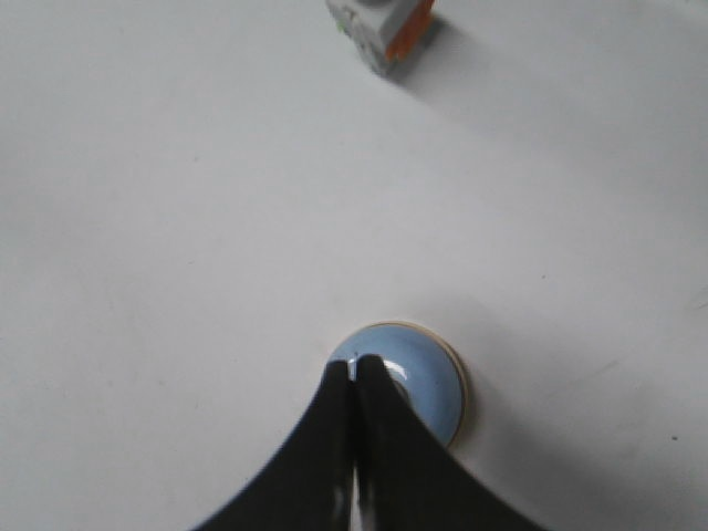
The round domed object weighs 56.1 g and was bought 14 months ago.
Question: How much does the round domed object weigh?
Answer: The round domed object weighs 56.1 g.

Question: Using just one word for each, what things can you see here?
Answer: Bell, gripper, block, surface

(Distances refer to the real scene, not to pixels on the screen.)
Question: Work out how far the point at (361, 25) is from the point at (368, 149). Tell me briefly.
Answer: Best guess: 2.2 in.

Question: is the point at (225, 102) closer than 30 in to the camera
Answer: Yes.

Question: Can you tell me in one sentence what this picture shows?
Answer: A dark gripper reaches over a round, shiny blue object on a speckled pale surface, with part of a grey and orange object at the top edge.

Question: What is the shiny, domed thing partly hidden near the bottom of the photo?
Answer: A blue bell, it seems

